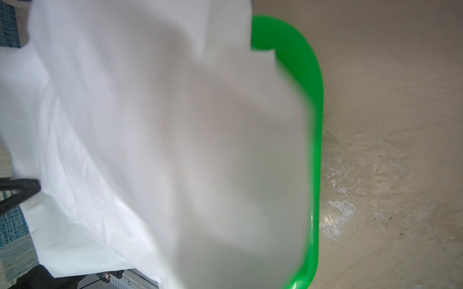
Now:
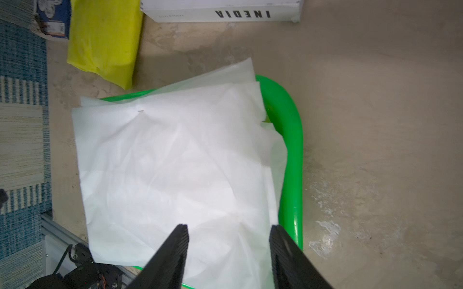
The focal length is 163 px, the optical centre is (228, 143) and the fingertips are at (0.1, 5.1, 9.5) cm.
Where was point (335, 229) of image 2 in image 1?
[349, 210]
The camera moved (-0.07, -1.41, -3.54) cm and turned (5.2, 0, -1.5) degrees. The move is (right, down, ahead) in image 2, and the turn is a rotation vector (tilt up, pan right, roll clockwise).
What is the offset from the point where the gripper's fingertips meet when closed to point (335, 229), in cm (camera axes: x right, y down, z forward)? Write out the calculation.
In image 1: (349, 210)
Lens distortion: small
Without the rotation = (349, 210) rotated by (-5.2, 0, 1.5) degrees = (352, 231)
Shift in x = 352 - 335 = 17 px
Pixels from centre = 352 - 228 = 124 px
Depth = (focal length · move right - pixels from centre · move ahead) / shift = (163 · (-0.07) - 124 · (-3.54)) / 17 = (-11.41 - (-438.96)) / 17 = 427.55 / 17 = 25.2 cm
Right of the camera ≈ 16.5 cm
Down from the camera ≈ 12.5 cm
From the fingertips = (right, down, depth) - fingertips = (16.5, 12.5, 25.2) - (0.1, 5.1, 9.5) = (16.4, 7.4, 15.7) cm
Would the fingertips close on that exact spot? no
